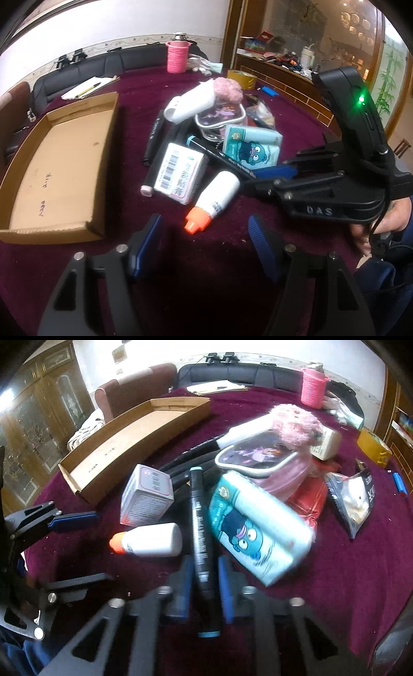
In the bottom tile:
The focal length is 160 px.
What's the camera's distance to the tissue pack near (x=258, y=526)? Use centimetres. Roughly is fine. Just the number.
10
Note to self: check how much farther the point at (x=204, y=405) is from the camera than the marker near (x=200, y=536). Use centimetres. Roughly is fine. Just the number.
14
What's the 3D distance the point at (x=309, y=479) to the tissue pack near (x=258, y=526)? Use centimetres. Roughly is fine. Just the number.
9
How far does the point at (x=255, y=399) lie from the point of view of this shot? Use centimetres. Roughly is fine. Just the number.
36
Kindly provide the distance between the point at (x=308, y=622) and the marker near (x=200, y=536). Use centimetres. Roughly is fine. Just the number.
9
